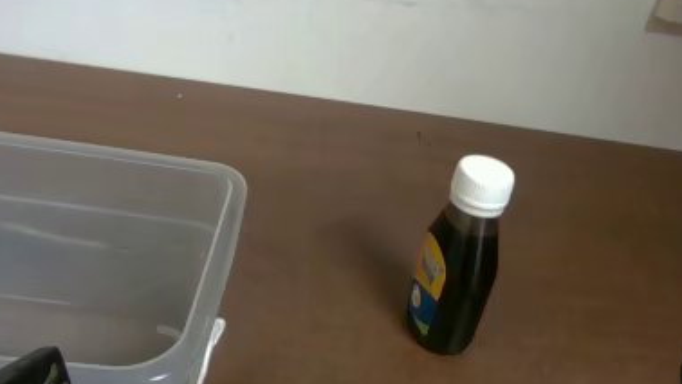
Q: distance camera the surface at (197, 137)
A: ~52.1 centimeters
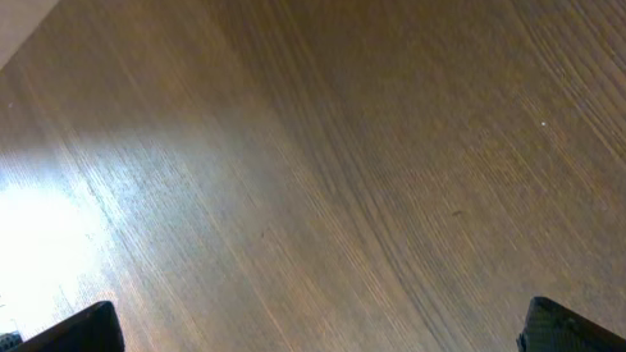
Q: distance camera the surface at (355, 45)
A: ~30.9 centimeters
